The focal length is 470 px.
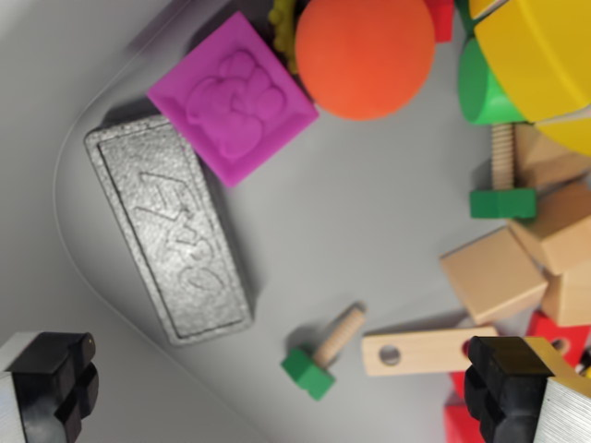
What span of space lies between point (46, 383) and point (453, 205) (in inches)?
9.02

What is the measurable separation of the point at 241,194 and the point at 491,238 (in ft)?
0.48

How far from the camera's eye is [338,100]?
0.621ft

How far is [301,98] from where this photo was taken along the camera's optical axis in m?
0.20

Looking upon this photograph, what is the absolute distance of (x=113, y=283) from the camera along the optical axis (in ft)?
0.86

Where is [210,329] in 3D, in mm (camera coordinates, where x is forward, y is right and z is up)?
(258, -51, -59)

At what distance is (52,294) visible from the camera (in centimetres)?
23.5

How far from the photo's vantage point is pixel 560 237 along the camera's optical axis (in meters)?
0.23

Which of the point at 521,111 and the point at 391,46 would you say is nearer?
the point at 391,46

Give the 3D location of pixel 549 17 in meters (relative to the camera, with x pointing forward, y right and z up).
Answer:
(0.175, 0.092, 0.076)

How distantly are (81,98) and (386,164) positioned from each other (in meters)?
0.16

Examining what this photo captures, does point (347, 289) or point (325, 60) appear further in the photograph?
point (347, 289)

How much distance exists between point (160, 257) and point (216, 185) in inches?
1.97

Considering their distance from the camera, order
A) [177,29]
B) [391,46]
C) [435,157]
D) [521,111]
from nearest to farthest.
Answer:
[391,46], [521,111], [177,29], [435,157]

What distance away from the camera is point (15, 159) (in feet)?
0.69

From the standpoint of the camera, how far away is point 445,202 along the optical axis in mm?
269

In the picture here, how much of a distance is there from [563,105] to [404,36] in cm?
6.8

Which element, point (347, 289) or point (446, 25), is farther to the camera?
point (347, 289)

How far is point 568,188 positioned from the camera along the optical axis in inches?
10.32

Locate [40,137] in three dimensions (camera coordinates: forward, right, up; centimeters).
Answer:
(22.2, -12.4, 4.0)

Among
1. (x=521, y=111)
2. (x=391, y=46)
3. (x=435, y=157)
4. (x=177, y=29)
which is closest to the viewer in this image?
(x=391, y=46)

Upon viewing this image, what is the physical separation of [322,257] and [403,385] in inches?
4.22

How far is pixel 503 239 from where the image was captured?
0.888 ft
